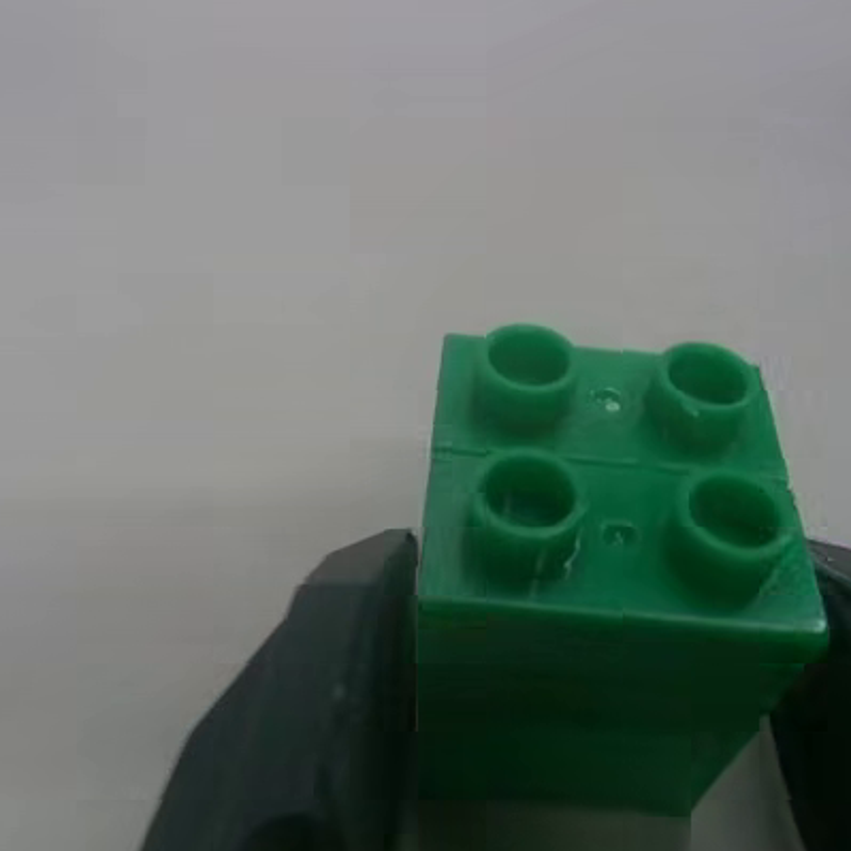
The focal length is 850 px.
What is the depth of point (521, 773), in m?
0.087
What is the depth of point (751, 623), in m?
0.069
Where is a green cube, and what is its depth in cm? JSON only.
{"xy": [621, 608], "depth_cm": 6.9}
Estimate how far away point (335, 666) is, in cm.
7.0
